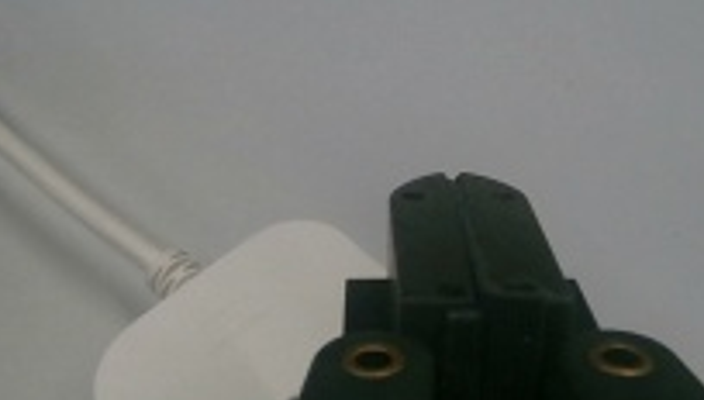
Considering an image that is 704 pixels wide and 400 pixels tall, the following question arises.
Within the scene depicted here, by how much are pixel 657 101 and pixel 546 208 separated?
0.062 metres

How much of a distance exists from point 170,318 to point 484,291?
109 millimetres

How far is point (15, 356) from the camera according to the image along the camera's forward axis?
0.198 m

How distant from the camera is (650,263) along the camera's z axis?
0.210 metres

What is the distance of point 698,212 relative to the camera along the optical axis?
8.66 inches

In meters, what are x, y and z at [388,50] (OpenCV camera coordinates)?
(0.013, -0.054, 0.267)

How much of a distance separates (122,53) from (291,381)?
0.522 feet

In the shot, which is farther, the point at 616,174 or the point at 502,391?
the point at 616,174

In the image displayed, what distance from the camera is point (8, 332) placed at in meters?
0.203

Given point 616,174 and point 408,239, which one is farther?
point 616,174

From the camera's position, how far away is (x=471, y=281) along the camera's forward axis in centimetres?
7.9

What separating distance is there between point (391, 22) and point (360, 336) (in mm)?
217

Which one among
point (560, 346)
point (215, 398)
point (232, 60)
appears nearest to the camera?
point (560, 346)

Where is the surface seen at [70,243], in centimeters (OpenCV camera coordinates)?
(-8.1, 1.2, 22.0)

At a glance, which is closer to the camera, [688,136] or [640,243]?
[640,243]

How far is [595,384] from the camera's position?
6.6 centimetres

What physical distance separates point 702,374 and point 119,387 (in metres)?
0.142

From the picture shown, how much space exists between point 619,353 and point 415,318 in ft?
0.065

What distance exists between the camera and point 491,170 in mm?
232

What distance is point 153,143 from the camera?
243mm

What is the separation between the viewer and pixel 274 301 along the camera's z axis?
0.560 ft

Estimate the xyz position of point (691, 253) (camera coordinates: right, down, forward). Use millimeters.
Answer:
(97, 15, 211)

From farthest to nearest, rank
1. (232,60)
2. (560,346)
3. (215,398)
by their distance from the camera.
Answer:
(232,60) → (215,398) → (560,346)
